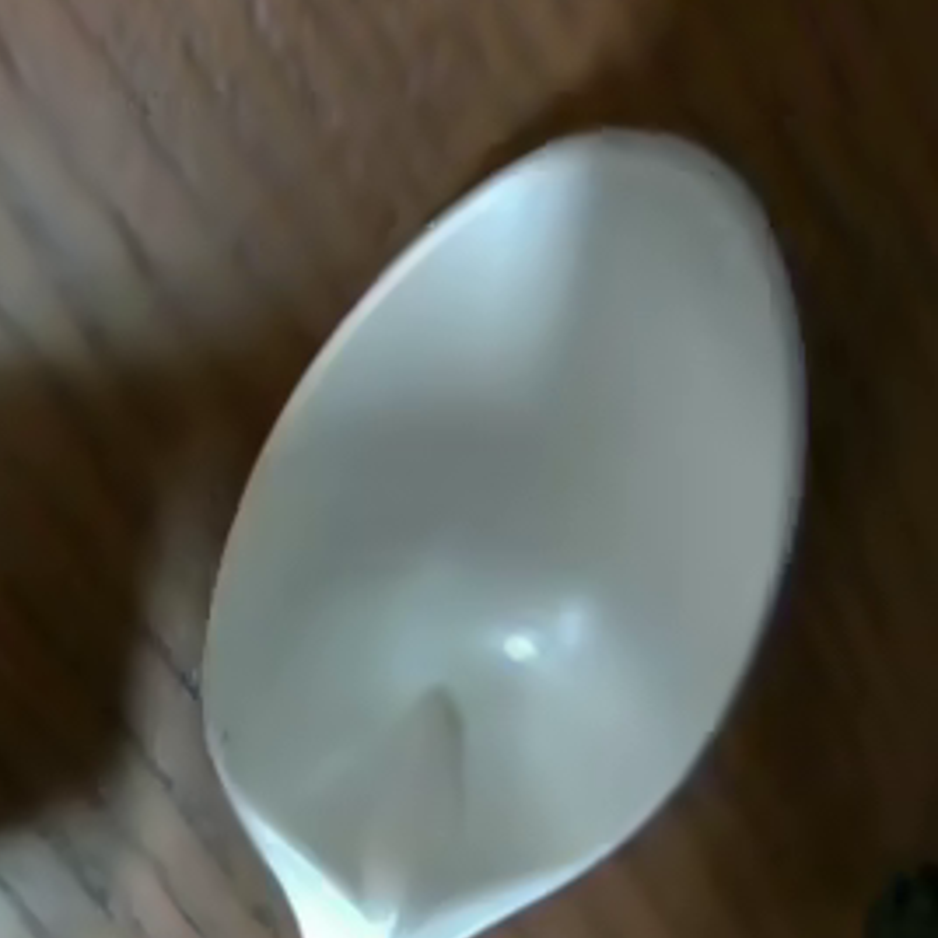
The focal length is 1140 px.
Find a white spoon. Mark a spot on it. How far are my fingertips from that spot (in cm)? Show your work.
Where the fingertips would meet: at (320, 926), depth ~ 9.5 cm
White spoon: at (505, 558), depth ~ 8.7 cm
Forward = object depth - fingertip depth = 8.7 - 9.5 = -0.8 cm
Right of the fingertips ~ 1.4 cm
Down from the fingertips ~ -3.1 cm
Distance = sqrt(forward**2 + right**2 + down**2) = sqrt((-0.8)**2 + 1.4**2 + (-3.1)**2) = 3.5 cm
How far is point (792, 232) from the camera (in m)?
0.083
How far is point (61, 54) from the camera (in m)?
0.079
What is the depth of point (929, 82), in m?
0.080
